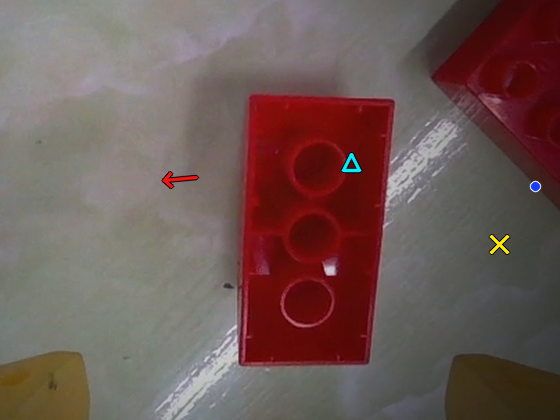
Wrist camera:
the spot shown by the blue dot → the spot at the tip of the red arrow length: 10 cm
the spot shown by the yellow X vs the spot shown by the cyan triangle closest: the spot shown by the cyan triangle
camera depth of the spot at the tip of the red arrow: 14 cm
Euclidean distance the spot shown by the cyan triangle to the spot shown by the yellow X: 6 cm
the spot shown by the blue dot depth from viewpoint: 15 cm
